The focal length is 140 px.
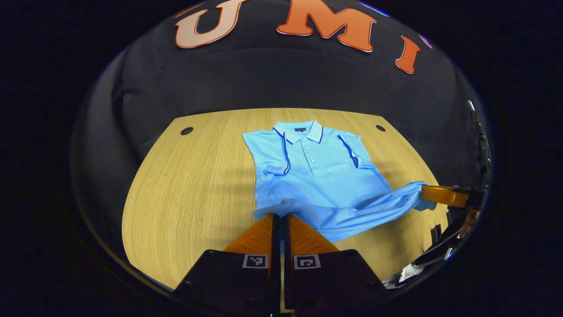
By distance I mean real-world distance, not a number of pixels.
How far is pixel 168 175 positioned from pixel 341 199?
1.523 feet

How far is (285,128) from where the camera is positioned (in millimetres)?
456

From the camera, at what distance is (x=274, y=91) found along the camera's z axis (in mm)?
498

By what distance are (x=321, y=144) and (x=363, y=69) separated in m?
0.440

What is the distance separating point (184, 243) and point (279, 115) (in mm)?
568

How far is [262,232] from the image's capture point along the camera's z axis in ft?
0.347

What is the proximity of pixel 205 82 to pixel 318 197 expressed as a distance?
0.587 metres

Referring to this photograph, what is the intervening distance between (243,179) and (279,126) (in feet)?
0.818

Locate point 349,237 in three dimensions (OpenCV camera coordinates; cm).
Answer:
(13.4, 17.1, 21.6)

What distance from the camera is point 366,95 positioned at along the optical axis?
1.685 feet

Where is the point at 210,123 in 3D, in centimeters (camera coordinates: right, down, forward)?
(-28.4, -17.3, 49.4)

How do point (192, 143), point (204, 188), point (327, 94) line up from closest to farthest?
point (204, 188)
point (192, 143)
point (327, 94)

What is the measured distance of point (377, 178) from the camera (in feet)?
1.053

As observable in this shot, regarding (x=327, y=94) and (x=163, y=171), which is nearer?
(x=163, y=171)

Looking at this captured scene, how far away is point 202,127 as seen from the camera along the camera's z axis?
0.477 m

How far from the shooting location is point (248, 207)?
0.268 meters

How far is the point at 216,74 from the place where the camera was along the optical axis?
38.8 centimetres

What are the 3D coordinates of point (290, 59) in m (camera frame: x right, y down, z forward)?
(0.034, -0.411, 0.372)

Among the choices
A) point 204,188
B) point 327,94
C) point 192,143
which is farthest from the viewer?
point 327,94

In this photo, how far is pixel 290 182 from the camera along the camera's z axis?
12.20 inches

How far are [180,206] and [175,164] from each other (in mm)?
167

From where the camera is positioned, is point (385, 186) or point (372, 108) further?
point (372, 108)

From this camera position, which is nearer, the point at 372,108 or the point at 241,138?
the point at 241,138
